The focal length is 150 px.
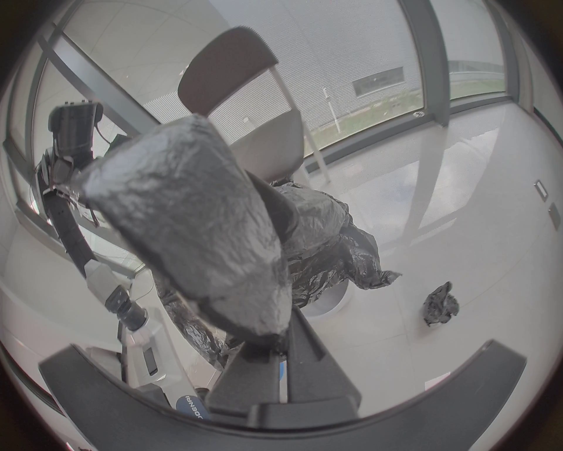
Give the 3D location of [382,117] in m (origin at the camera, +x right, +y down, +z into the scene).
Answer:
(0.592, -0.636, 0.662)

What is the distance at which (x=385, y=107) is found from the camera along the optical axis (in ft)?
2.01

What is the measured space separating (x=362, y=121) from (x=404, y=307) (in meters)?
0.92

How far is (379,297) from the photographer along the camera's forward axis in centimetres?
42.9

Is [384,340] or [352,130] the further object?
[352,130]

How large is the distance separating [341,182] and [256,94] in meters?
0.58

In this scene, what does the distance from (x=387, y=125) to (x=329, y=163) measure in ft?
1.39

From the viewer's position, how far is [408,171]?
0.55 metres

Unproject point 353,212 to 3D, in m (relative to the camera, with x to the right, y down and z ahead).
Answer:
(0.313, -0.060, 0.622)

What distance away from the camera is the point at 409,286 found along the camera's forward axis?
388 mm

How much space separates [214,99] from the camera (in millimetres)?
430

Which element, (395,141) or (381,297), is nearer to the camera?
(381,297)

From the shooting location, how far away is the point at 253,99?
530mm

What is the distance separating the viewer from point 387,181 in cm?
58.9

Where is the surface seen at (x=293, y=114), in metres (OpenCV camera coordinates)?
(0.039, -0.358, 0.418)

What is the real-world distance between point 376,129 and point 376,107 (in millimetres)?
128

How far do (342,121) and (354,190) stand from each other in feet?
1.33

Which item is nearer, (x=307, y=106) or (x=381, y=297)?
(x=381, y=297)

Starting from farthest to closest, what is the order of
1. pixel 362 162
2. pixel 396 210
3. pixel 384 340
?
1. pixel 362 162
2. pixel 396 210
3. pixel 384 340

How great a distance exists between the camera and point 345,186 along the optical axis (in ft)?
2.30

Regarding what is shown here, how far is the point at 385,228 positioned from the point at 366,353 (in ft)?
1.48

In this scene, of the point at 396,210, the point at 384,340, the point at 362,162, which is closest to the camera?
the point at 384,340

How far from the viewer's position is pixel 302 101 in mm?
611
